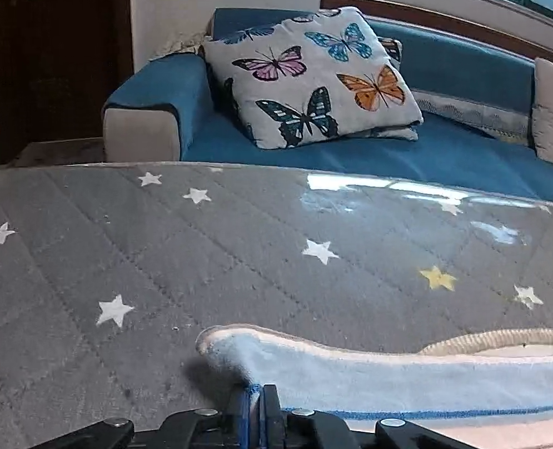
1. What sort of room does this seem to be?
A living room, or similar seating area
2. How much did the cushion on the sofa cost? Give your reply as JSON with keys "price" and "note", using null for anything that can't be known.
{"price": null, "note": "The photo doesn't show what the cushion cost, so I can't tell."}
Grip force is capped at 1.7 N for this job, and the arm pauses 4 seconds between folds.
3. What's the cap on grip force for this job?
1.7 N
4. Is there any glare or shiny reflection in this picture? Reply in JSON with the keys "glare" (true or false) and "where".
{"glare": true, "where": "on the far right part of the table covering"}
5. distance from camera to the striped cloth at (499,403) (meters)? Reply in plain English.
It's 0.2 metres away.
